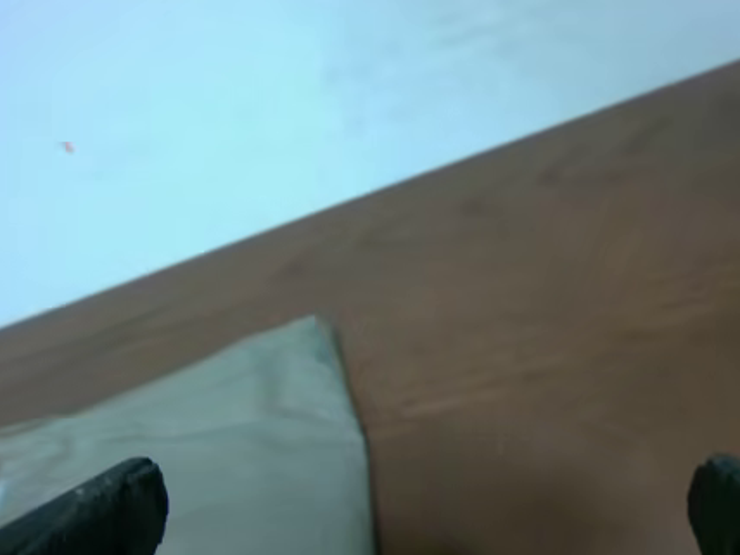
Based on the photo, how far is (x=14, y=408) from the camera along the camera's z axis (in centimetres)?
57.1

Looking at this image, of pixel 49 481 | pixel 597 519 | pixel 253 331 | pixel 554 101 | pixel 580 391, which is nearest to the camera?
pixel 597 519

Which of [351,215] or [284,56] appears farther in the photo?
[351,215]

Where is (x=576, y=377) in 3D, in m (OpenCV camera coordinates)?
(0.154, 0.075, 0.403)

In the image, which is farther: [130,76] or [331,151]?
[331,151]

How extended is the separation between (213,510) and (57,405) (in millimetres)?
262

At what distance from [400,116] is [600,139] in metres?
0.23

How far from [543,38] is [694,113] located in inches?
7.69

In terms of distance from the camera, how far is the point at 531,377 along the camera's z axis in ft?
1.36

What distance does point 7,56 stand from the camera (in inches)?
21.41

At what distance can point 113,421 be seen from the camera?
1.528ft

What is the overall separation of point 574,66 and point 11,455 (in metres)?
0.67

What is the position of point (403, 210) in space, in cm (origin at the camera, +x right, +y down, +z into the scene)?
(4.0, -7.6, 63.5)

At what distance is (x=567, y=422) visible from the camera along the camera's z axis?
37.7cm

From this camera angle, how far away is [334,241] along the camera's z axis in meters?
0.63

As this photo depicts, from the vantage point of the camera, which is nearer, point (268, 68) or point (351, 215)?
point (268, 68)

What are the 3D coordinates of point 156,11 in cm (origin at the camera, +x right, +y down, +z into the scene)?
(-19.5, -24.5, 54.1)

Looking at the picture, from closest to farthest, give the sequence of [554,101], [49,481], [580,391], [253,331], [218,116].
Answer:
[580,391] < [49,481] < [253,331] < [218,116] < [554,101]

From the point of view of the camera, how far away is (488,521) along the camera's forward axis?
345mm

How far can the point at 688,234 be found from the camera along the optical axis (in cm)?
47.5

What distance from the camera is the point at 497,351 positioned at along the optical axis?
0.44m

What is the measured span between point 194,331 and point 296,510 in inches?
10.72

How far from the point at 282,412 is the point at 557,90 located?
0.48 metres
